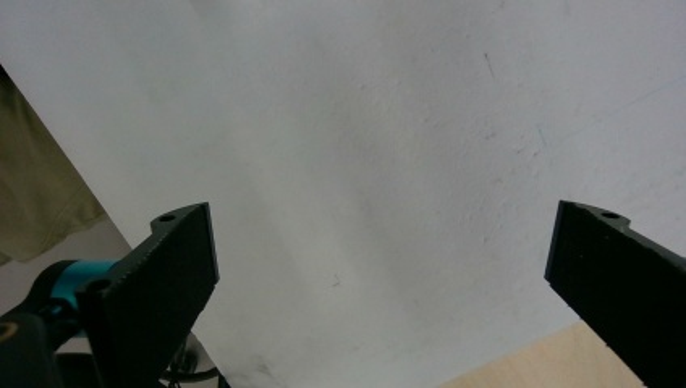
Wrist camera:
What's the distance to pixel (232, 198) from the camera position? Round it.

21 centimetres

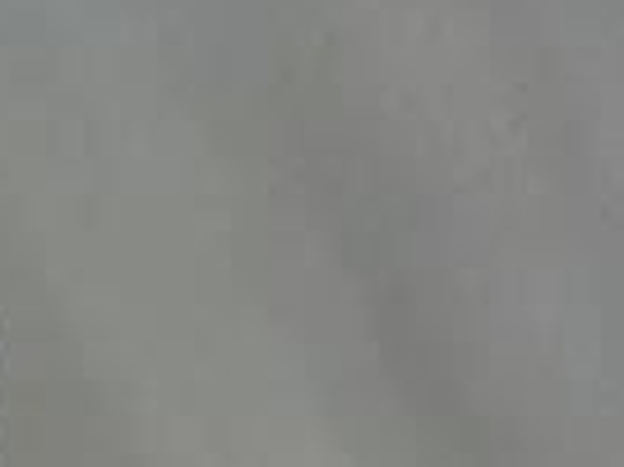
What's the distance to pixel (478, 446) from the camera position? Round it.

21 centimetres

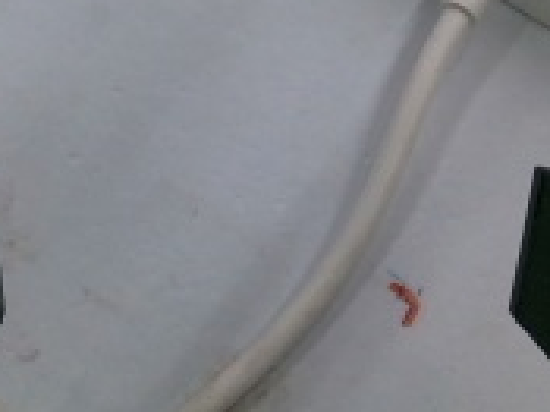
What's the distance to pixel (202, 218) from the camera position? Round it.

17 centimetres

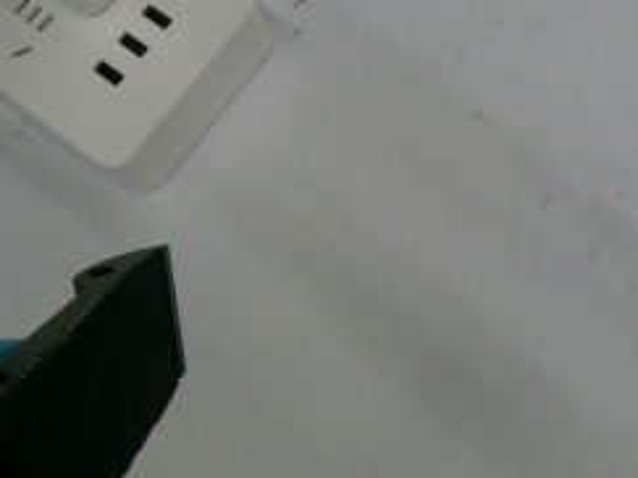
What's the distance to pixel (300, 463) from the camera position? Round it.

21 centimetres

